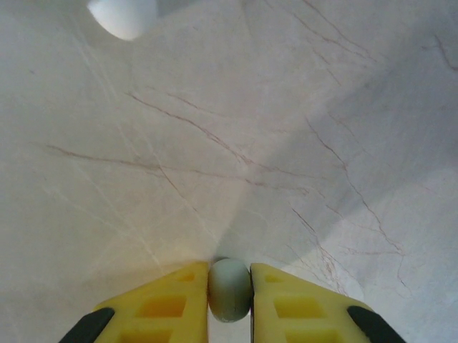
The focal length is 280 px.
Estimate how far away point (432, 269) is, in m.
0.162
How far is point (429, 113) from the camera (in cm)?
10.6
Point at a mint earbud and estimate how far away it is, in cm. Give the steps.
Position in the image: (229, 289)
Edges: (230, 259), (230, 321)
Apparent span = 321 − 259 = 62 px
Actual span ≈ 1.8 cm
Depth = focal length × actual span ÷ apparent span = 280 × 1.8 ÷ 62 = 8.1 cm
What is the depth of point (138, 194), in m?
0.076
